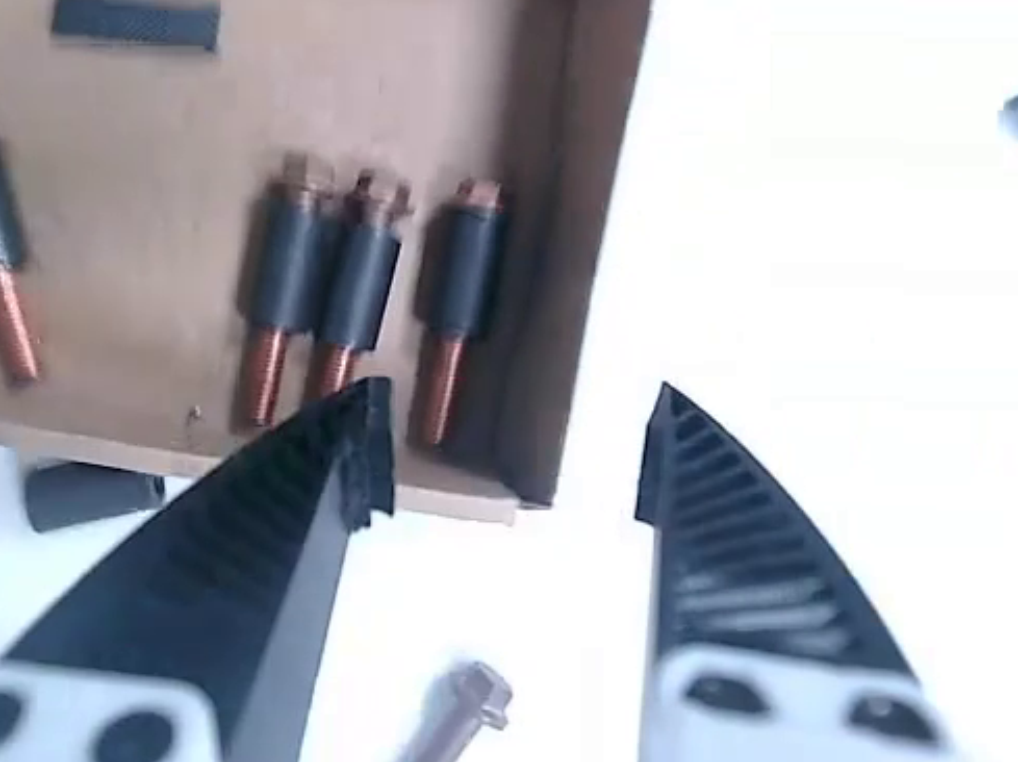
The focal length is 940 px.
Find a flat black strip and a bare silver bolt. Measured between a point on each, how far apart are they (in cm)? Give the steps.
Flat black strip: at (134, 17), depth ≈ 27.2 cm
Bare silver bolt: at (463, 715), depth ≈ 25.2 cm
Difference in the image plane ≈ 21.5 cm
Depth difference = 27.2 - 25.2 = 2.0 cm
Straight-line distance = sqrt(difference in the image plane^2 + depth difference^2) = sqrt(21.5^2 + 2.0^2) = 21.6 cm
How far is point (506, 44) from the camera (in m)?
0.279
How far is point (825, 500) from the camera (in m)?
0.275
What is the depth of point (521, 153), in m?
0.276
